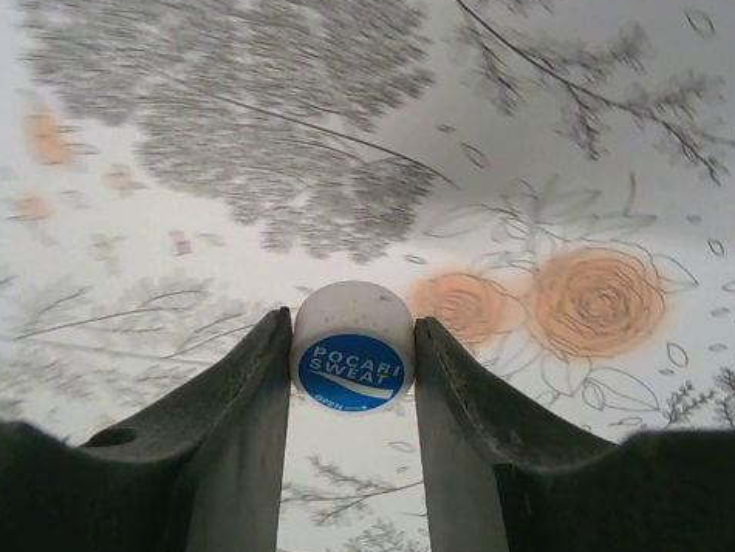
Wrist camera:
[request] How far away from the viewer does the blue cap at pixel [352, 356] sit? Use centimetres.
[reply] 13.6 cm or so.
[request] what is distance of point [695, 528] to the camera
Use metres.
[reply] It's about 0.033 m away.
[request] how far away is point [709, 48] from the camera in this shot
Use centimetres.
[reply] Roughly 14.7 cm from the viewpoint.
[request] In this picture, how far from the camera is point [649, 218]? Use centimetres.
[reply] 17.0 cm from the camera.
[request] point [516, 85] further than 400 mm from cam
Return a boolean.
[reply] False
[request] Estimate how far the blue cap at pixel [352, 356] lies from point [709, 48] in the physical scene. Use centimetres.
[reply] That's roughly 11.5 cm.
